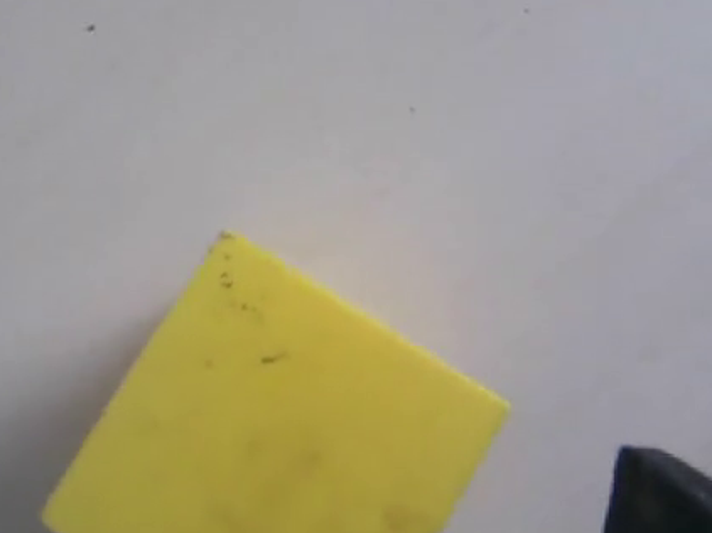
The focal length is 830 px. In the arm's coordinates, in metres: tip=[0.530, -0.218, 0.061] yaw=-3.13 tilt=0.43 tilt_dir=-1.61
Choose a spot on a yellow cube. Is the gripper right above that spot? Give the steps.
Yellow cube: at (275, 466)
Spot straight below the gripper: (288, 478)
Offset right in the image ≈ -0.002 m
Offset up in the image ≈ 0.002 m
Image right, in the arm's axes = (cos(yaw), sin(yaw)) = (cos(-3.13), sin(-3.13)) = (-1.000, -0.012)
Image up, in the arm's axes = (-sin(yaw), cos(yaw)) = (0.012, -1.000)
Move = offset right · image right + offset up · image up = -0.002 · (-1.000, -0.012) + 0.002 · (0.012, -1.000) = (0.002, -0.002) m
New position = tip + move = (0.530, -0.218) + (0.002, -0.002) = (0.532, -0.220) m
Distance to move = √(0.002² + (-0.002)²) = 0.003 m
Lined up (within 0.02 m)? 0.003 < 0.02, so yes
